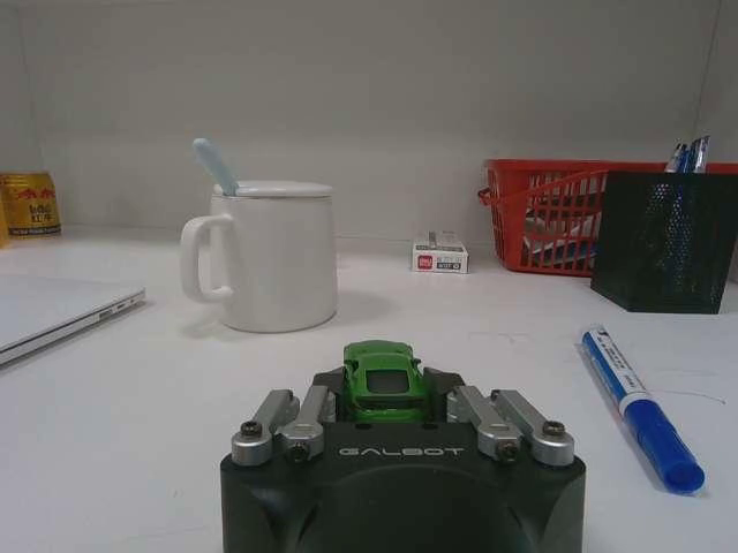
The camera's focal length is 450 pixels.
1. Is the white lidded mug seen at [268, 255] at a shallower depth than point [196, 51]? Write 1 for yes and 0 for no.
1
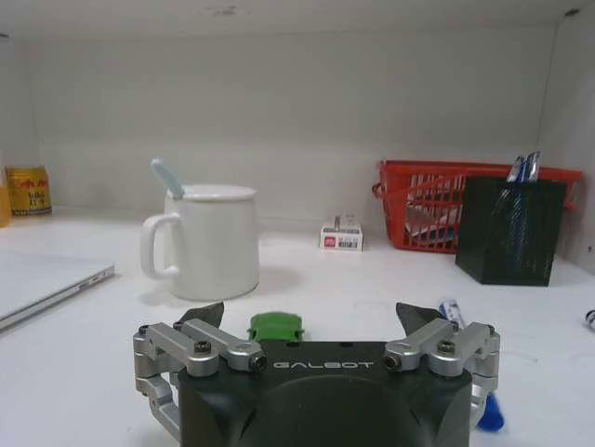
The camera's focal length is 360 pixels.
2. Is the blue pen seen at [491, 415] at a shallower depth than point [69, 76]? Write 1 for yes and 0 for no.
1
